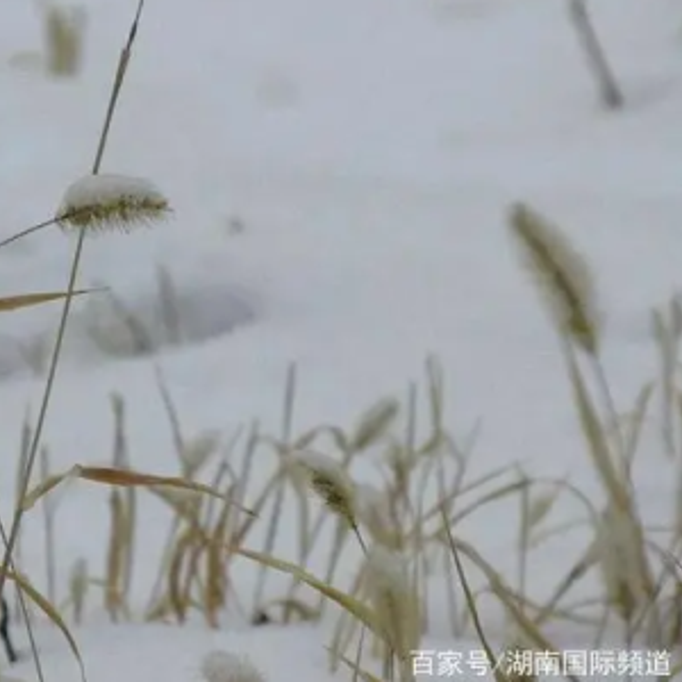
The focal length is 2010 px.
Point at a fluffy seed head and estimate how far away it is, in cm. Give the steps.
Position in the image: (560, 276)
Edge pixels: (521, 205), (596, 351)
Span in pixels = √((596 - 521)² + (351 - 205)²) = 164 px
Real span ≈ 6.0 cm
Depth = focal length × real span / span in pixels = 2010 × 6.0 / 164 = 73.5 cm
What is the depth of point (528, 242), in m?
0.74
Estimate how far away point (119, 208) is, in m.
0.61
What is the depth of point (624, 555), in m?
0.77
